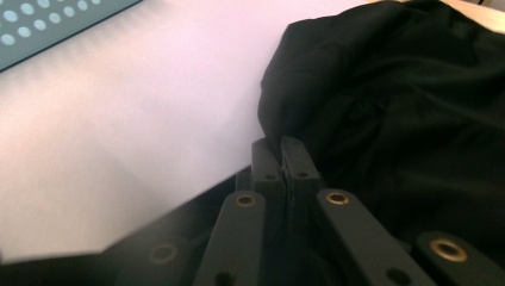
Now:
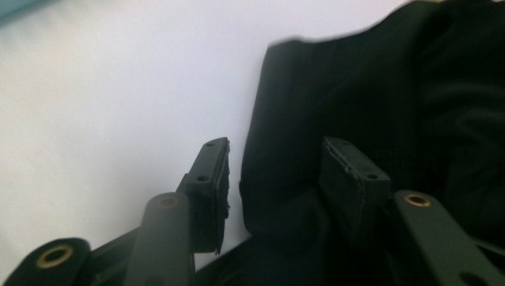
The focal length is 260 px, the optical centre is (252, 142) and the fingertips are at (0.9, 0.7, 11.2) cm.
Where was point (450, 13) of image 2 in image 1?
[410, 14]
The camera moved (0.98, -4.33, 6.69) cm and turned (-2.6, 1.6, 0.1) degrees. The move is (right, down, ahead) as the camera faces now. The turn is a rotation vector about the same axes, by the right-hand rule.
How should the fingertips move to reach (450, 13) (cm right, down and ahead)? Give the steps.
In image 1: (410, 14)
Lens distortion: small
With the camera's turn undone = (410, 14) rotated by (2.6, -1.6, -0.1) degrees = (404, 1)
Shift in x = 404 - 450 = -46 px
Pixels from centre = 404 - 252 = 152 px
Depth = (focal length · move right - pixels from centre · move ahead) / shift = (260 · 0.98 - 152 · 6.69) / (-46) = (254.8 - 1016.88) / (-46) = -762.08 / (-46) = 16.6 cm
Right of the camera ≈ 12.8 cm
Down from the camera ≈ -8.3 cm
Offset = (right, down, depth) - fingertips = (12.8, -8.3, 16.6) - (0.9, 0.7, 11.2) = (11.9, -9.0, 5.4) cm
Between the fingers? no
